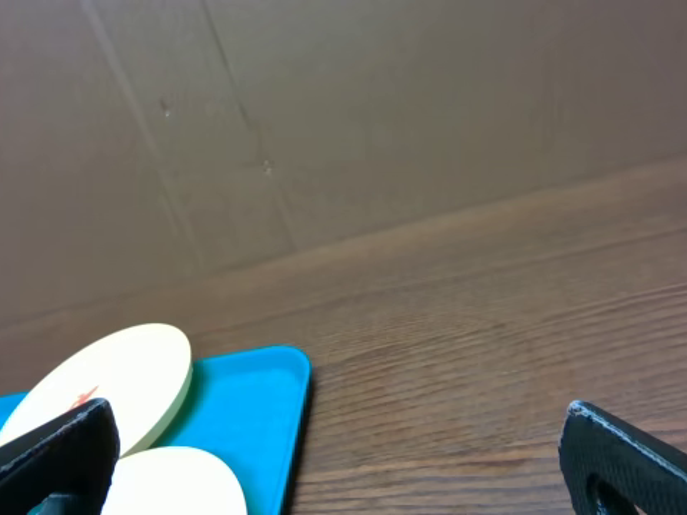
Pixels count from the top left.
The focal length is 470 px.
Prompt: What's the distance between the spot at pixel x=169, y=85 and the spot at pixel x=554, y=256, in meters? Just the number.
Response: 0.48

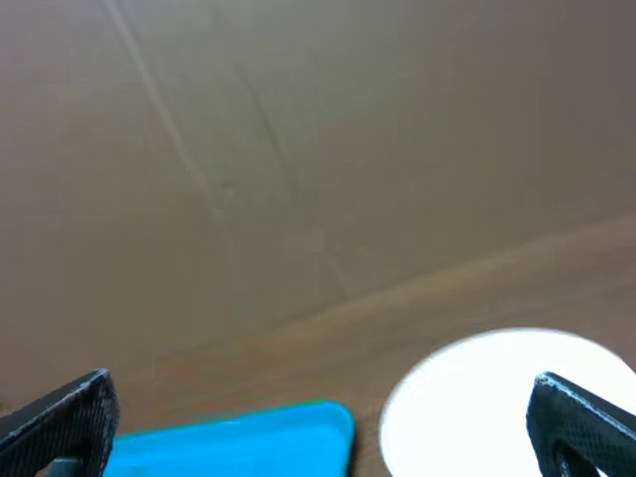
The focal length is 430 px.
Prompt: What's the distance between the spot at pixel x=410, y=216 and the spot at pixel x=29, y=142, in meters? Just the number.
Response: 0.62

